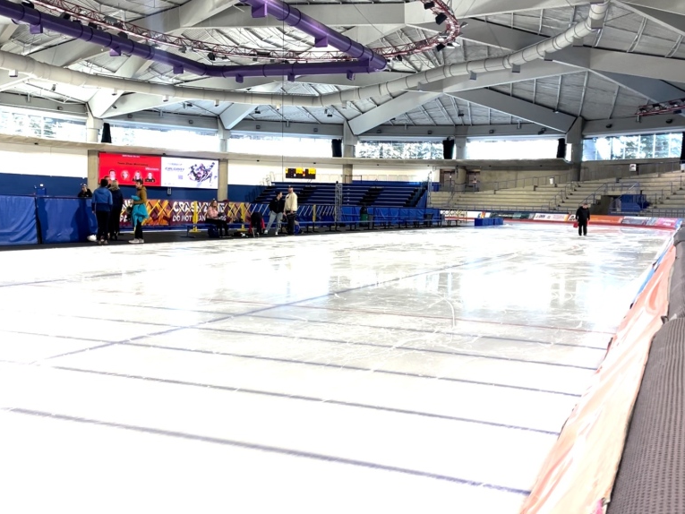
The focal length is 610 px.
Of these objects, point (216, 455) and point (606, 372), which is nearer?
point (216, 455)

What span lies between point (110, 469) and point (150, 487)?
0.23 metres

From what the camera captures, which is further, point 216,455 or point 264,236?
point 264,236

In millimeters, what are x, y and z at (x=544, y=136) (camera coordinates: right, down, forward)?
(14318, -8520, 42647)

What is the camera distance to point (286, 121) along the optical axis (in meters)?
44.0

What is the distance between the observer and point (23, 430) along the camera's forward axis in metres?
2.53

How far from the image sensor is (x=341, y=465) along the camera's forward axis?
221cm

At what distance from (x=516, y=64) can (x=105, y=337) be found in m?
24.7

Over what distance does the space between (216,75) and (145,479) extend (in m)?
25.0

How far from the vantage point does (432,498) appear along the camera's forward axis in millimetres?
1961

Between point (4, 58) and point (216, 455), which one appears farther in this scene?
point (4, 58)

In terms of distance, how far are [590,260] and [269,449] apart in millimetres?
10163

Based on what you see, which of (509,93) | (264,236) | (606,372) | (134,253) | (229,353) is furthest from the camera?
(509,93)

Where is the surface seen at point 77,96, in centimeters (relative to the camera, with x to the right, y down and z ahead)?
(-1512, -918, 3491)

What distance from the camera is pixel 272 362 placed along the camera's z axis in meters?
3.68

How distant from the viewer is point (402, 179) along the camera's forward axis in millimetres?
43271

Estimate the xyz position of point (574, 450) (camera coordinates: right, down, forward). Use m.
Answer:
(0.70, 0.59, 1.83)

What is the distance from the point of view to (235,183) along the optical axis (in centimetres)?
4036

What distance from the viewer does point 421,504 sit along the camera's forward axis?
1.92 meters

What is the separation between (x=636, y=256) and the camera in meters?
12.2

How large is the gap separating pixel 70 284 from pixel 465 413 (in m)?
5.56

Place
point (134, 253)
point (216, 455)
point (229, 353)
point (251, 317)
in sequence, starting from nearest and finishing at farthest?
1. point (216, 455)
2. point (229, 353)
3. point (251, 317)
4. point (134, 253)

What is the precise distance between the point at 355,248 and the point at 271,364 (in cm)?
1009
